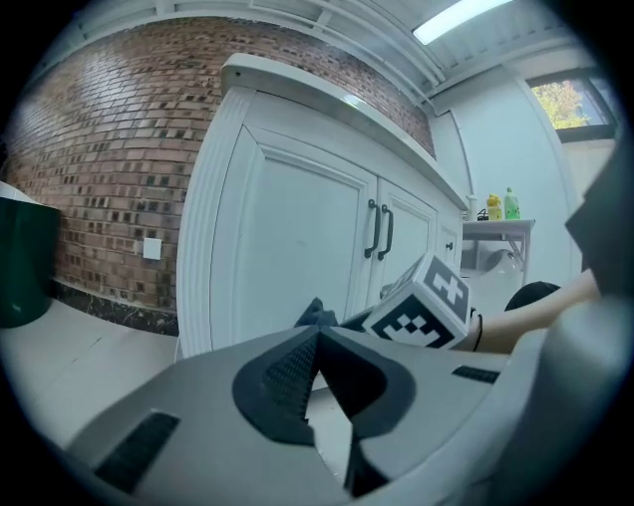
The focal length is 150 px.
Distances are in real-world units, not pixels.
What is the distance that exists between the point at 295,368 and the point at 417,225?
474 mm

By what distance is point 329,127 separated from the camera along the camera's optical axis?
25.7 cm

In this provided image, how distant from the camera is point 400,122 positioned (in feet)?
3.631

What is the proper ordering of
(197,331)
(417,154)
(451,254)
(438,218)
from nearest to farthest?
(197,331), (417,154), (438,218), (451,254)

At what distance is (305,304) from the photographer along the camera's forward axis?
265mm

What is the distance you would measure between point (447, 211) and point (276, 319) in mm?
710

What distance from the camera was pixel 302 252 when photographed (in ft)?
0.845

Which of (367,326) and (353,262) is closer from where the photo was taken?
(367,326)

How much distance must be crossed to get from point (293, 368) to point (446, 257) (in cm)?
69.9

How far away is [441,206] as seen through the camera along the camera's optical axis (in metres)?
0.463

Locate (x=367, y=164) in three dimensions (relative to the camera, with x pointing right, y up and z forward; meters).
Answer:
(0.114, 0.201, 0.303)

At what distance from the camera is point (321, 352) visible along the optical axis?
0.096 m

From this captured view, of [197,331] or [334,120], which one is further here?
[334,120]

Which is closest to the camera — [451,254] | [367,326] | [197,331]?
[367,326]

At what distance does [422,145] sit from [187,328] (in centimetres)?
221.8

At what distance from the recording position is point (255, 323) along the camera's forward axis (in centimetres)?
22.9

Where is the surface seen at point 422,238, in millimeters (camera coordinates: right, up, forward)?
(329, 44, 414)

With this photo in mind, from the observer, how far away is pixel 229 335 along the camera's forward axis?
21.1 centimetres

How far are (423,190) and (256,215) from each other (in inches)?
19.39

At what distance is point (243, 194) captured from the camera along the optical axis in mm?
207

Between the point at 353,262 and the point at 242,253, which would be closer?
the point at 242,253

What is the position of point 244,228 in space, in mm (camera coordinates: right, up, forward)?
(-109, 37, 213)

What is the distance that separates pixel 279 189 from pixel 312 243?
10.8 centimetres
